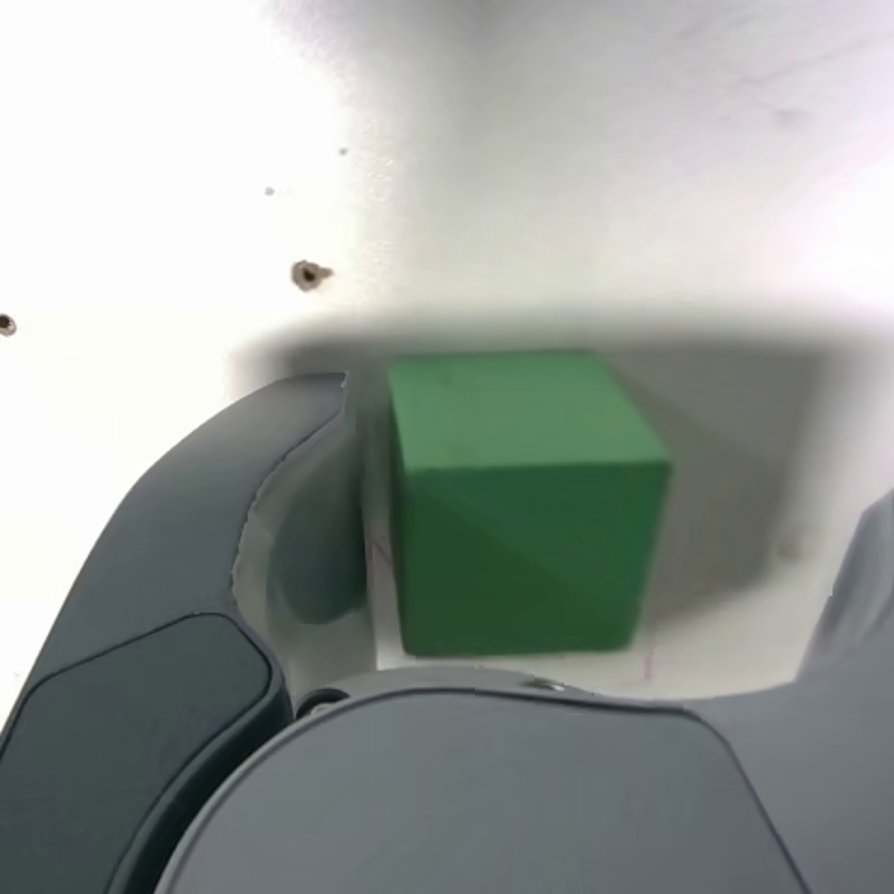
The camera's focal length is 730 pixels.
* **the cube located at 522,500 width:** 4.1 cm
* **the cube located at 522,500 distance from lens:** 11.1 cm
